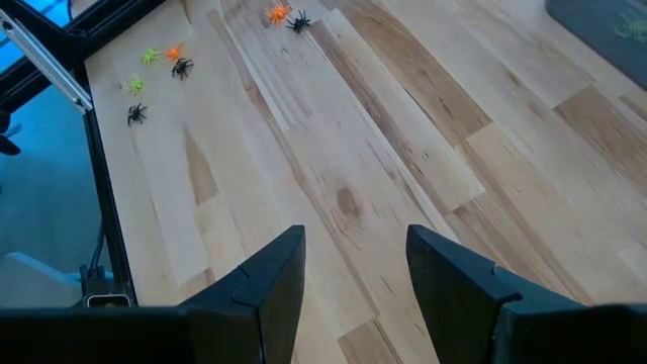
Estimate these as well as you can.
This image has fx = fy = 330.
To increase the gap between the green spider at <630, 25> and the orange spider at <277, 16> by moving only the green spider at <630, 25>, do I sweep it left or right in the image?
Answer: right
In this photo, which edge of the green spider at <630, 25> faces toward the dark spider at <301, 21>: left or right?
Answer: left
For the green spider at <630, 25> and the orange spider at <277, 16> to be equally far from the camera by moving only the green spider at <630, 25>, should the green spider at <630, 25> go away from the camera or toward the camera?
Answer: away from the camera
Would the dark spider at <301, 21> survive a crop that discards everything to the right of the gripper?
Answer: yes
